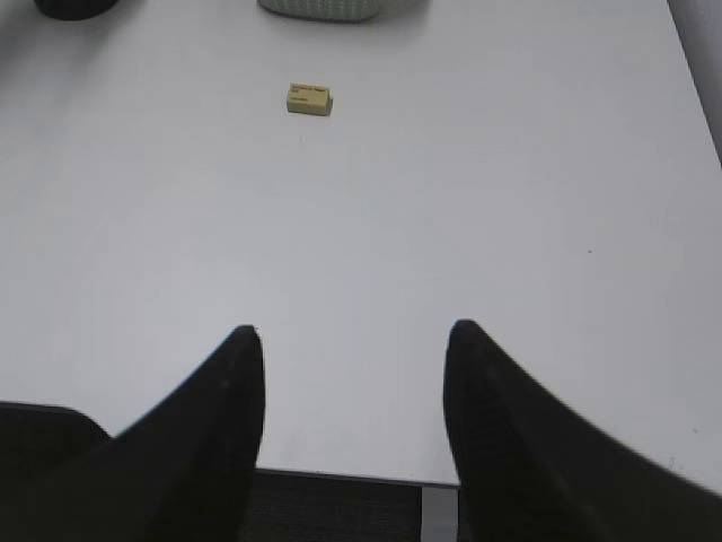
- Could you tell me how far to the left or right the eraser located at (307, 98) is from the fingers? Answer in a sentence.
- Measured sideways from the fingers, the position of the eraser located at (307, 98) is 3.3 cm left.
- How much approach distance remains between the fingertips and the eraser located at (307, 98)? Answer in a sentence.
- To be level with the eraser located at (307, 98), the gripper must still advance 34.6 cm.
